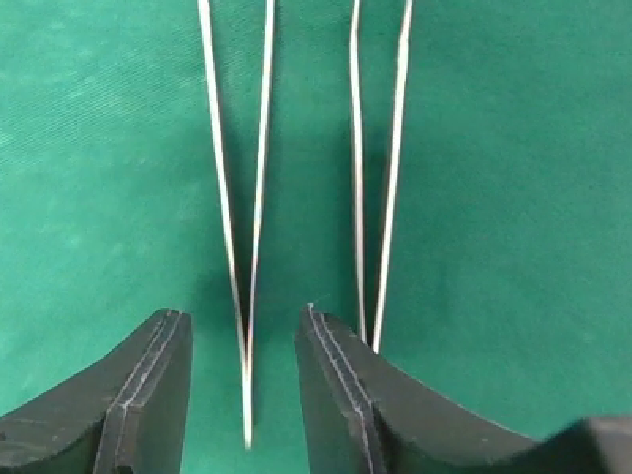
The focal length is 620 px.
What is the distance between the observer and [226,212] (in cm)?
15.4

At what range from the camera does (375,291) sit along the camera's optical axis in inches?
6.43

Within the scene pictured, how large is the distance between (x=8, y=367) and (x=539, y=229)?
14.7 cm

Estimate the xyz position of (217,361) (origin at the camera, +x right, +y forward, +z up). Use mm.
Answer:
(-27, 168, -34)

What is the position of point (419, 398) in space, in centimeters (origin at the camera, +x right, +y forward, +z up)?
(1.4, 9.1, -2.3)

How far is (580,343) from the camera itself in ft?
0.560

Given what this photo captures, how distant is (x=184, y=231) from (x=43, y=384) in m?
0.063

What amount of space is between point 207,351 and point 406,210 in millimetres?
65

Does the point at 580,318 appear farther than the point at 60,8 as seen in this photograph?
Yes

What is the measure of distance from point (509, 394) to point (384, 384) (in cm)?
9.2

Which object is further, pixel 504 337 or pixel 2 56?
pixel 504 337

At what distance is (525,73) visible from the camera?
149 mm

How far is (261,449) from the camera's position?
177mm

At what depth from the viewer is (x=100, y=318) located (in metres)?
0.163

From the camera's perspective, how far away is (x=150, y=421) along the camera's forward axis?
9.3 centimetres

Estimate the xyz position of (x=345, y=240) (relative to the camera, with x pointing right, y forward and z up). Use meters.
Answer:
(0.007, 0.159, -0.001)

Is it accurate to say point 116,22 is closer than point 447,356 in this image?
Yes

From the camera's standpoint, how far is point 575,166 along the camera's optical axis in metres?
0.156

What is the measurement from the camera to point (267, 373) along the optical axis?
0.170 meters

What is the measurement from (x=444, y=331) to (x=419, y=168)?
0.146 ft

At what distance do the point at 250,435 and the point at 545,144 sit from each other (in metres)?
0.109
